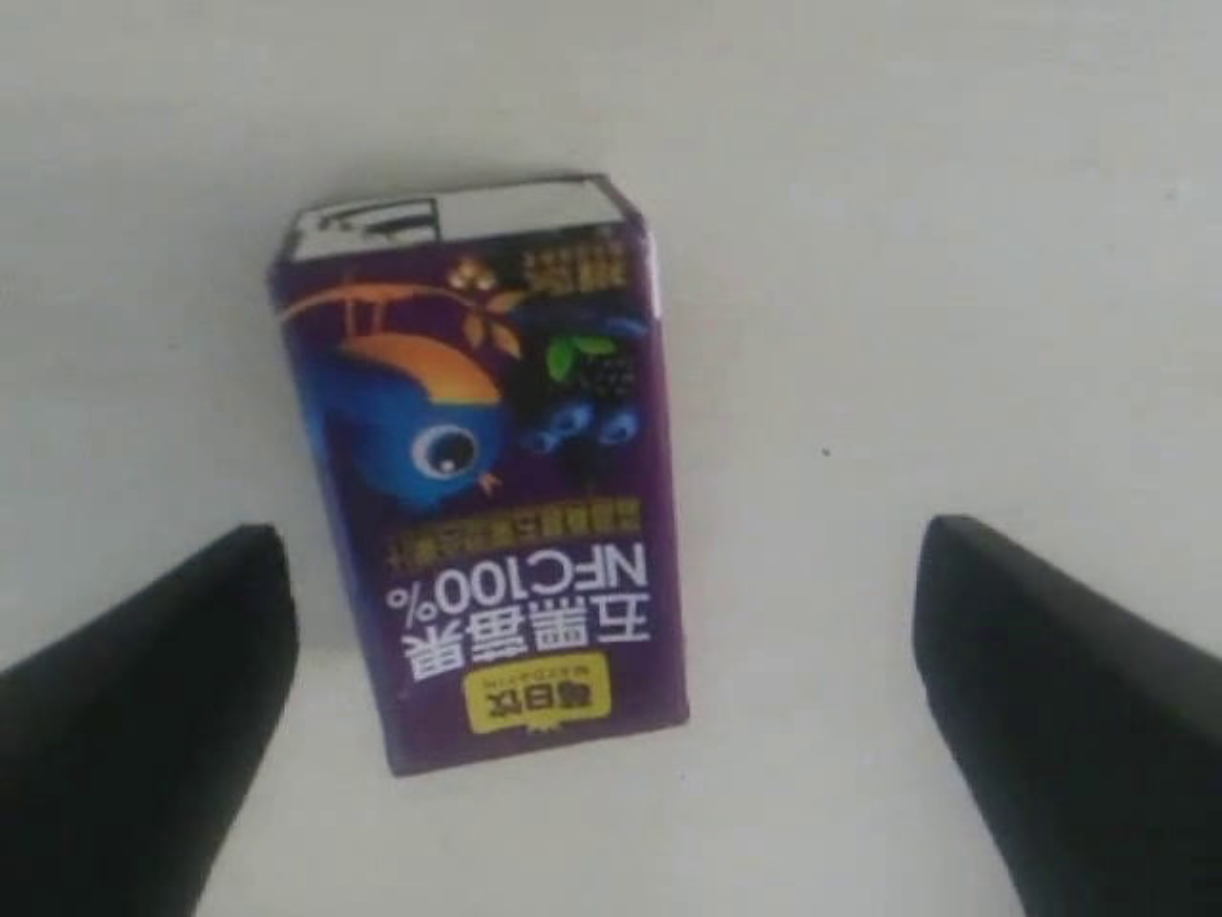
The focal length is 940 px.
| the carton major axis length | 9 cm |
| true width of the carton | 5 cm |
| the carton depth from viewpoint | 13 cm |
